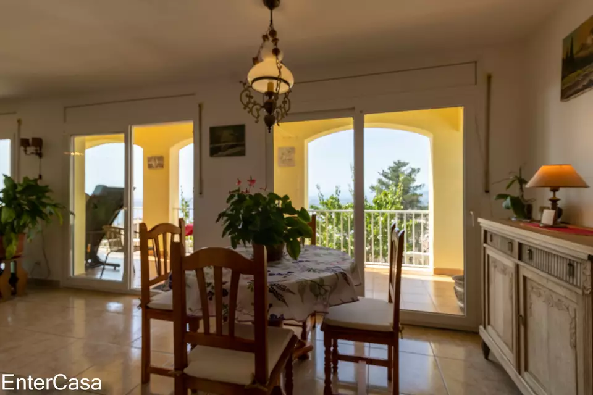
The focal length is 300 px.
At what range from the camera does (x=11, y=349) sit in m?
2.35

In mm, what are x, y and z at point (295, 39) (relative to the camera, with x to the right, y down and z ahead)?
(-8, -1346, 2535)

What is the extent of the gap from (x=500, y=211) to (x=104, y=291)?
15.1 ft

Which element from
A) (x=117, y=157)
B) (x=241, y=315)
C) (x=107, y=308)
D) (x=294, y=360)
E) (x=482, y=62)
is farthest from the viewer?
(x=117, y=157)

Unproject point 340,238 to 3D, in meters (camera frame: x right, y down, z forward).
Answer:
(0.63, 0.59, 4.26)

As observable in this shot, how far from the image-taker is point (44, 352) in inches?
90.4

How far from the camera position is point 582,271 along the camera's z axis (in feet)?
3.86

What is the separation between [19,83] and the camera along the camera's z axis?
3557 millimetres

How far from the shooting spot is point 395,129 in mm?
3506

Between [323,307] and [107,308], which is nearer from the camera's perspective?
[323,307]

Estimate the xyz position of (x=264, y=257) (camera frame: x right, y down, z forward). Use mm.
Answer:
(-122, 227, 1122)

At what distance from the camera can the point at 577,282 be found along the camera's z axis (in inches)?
47.7

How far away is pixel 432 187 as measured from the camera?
12.9 feet

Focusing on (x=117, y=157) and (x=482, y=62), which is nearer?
(x=482, y=62)

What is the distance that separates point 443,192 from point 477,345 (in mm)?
1928

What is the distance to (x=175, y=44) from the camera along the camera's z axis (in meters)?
2.62

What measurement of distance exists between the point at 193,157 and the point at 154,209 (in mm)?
2759

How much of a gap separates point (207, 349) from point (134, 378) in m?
1.04

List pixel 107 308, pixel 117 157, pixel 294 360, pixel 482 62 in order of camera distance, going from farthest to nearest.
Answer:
1. pixel 117 157
2. pixel 107 308
3. pixel 482 62
4. pixel 294 360

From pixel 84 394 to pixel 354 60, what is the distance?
334 cm

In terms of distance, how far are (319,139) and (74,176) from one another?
11.0ft

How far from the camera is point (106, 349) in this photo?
2.35 meters

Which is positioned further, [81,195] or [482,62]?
[81,195]
